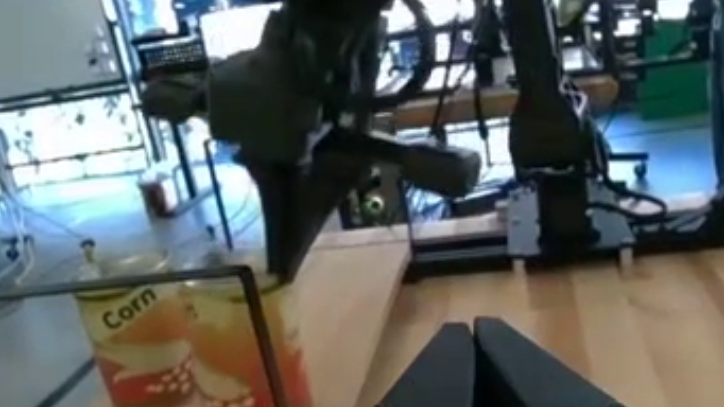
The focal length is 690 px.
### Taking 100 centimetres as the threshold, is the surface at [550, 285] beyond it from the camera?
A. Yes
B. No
B.

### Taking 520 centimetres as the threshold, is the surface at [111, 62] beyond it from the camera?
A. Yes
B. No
B.

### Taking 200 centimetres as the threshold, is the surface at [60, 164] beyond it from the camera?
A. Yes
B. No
A.

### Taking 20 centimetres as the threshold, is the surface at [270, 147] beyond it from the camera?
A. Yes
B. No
A.

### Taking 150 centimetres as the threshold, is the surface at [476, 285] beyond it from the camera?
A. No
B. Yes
A.

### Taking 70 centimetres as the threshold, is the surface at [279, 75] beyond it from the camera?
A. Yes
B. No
B.

